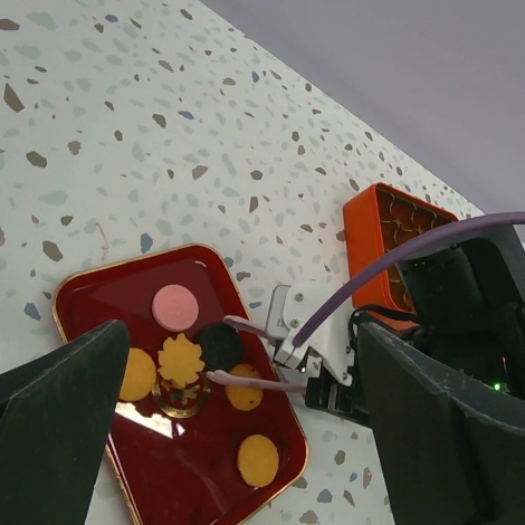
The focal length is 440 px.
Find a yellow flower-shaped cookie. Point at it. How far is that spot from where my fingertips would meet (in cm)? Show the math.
Where the fingertips would meet: pixel (242, 332), depth: about 14.8 cm
Yellow flower-shaped cookie: pixel (181, 363), depth: about 37.8 cm
Ahead = object depth - fingertip depth = 37.8 - 14.8 = 23.0 cm
Right of the fingertips: about -6.6 cm
Down from the fingertips: about 6.5 cm
Total distance = sqrt(ahead^2 + right^2 + down^2) = sqrt(23.0^2 + (-6.6)^2 + 6.5^2) = 24.8 cm
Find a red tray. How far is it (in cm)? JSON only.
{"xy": [173, 444], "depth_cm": 36.1}
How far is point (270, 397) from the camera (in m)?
0.42
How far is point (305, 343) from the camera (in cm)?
27.7
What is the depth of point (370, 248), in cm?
54.0
